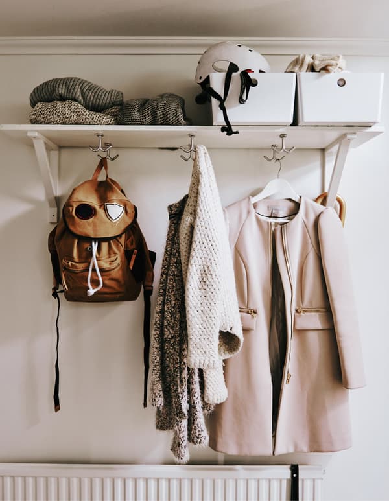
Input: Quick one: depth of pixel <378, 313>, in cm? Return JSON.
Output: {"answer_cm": 202.6}
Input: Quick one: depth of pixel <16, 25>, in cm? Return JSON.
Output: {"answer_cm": 194.4}
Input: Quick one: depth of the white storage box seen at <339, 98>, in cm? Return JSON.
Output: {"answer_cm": 170.5}
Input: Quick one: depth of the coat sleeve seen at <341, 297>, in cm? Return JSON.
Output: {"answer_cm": 180.7}
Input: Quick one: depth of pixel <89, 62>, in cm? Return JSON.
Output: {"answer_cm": 203.6}
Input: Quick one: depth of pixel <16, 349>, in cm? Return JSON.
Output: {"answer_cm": 202.6}
